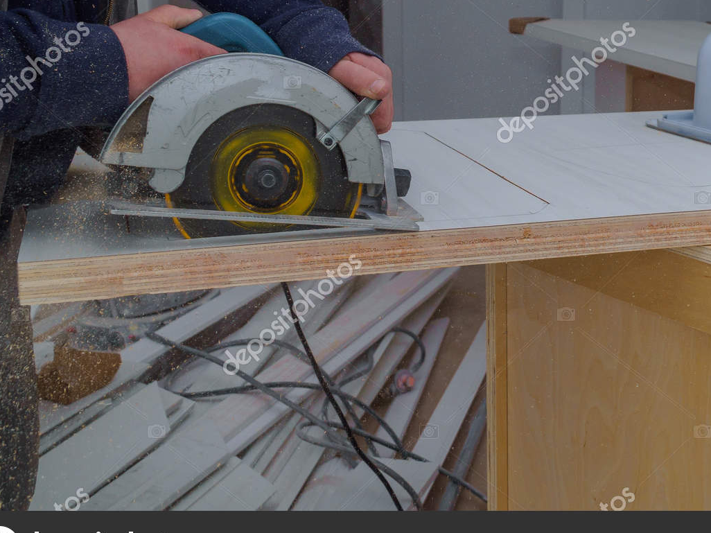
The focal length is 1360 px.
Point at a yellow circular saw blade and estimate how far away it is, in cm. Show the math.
Pixel: (235, 184)
Edges: (165, 195), (360, 184)
Size in the image = √((360 − 165)² + (195 − 184)²) = 195 px
Physical size ≈ 18.2 cm
Distance from the camera = focal length × physical size / size in the image = 1360 × 18.2 / 195 = 126.9 cm
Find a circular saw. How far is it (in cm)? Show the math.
Pixel: (255, 144)
Edges: (122, 118), (410, 177)
Size in the image = √((410 − 122)² + (177 − 118)²) = 294 px
Physical size ≈ 27.4 cm
Distance from the camera = focal length × physical size / size in the image = 1360 × 27.4 / 294 = 126.7 cm
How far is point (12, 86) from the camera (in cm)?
122.7
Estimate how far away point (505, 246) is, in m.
1.30
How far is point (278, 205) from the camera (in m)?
1.28
